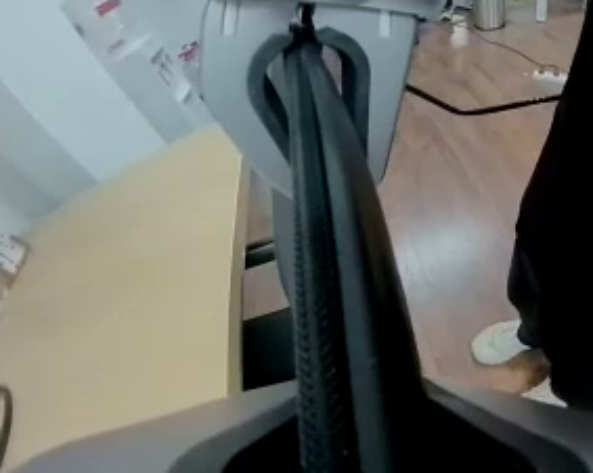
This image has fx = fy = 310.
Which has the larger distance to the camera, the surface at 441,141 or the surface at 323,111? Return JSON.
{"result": "surface at 441,141"}

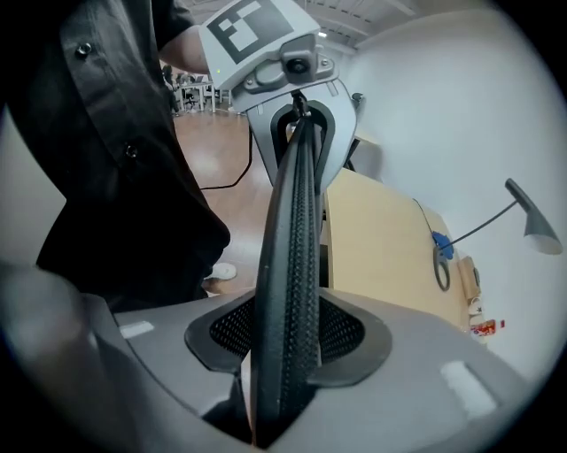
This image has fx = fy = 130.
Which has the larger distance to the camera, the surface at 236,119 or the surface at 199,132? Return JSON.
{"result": "surface at 236,119"}

